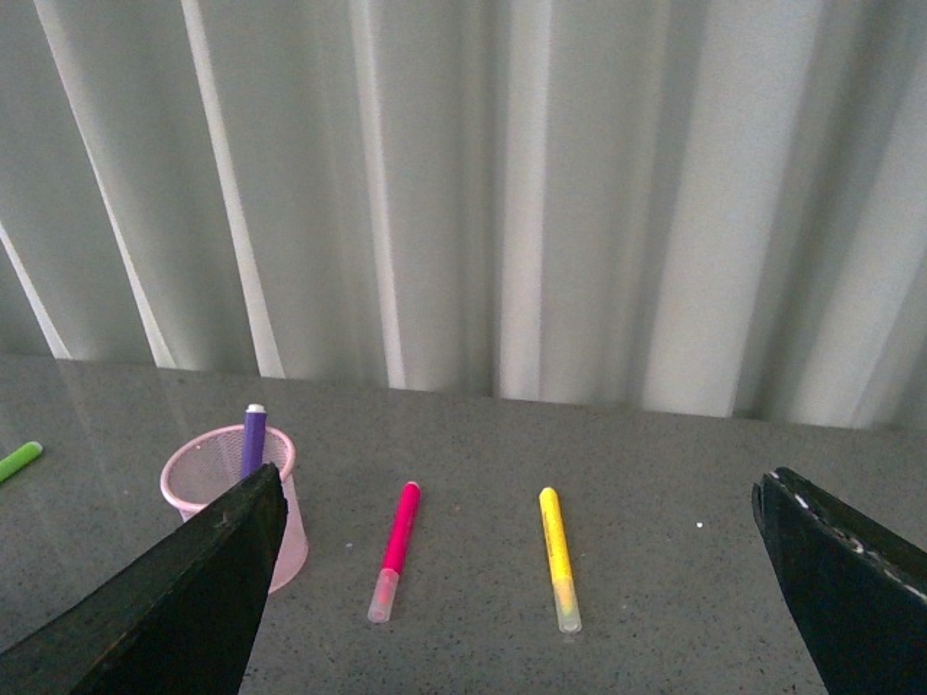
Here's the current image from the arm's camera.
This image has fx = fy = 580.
After mirroring the image top-to-bottom, which would appear higher, the pink pen at (381, 607) or the purple pen at (255, 416)?
the pink pen
If the gripper pulled the purple pen at (255, 416) sideways toward itself, which way would the purple pen at (255, 416) slide, left or right, from the camera's view?
right
